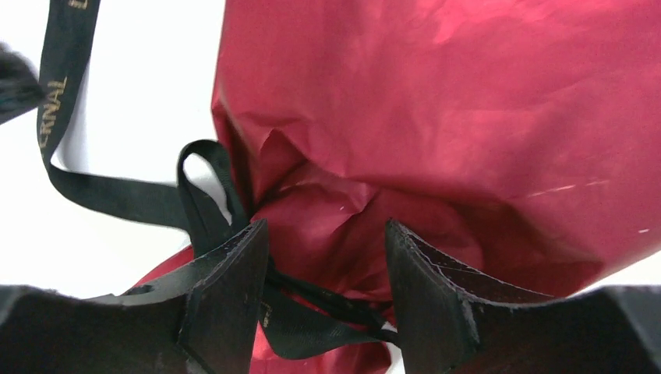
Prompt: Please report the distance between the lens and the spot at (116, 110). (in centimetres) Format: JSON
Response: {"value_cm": 19.9}

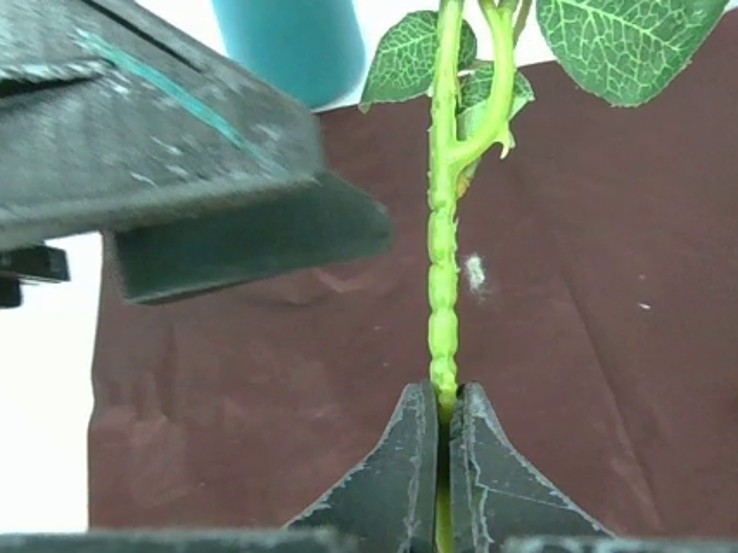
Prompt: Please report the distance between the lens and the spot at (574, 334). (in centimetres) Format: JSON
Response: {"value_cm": 40.3}

